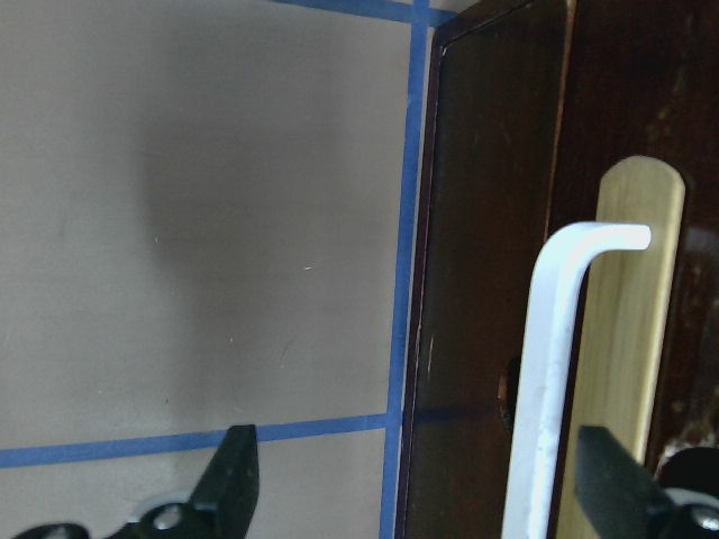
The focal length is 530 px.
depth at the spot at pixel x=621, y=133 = 17.6 cm
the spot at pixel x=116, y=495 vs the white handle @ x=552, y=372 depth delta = 13.4 cm
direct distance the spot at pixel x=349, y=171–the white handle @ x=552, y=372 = 18.2 cm
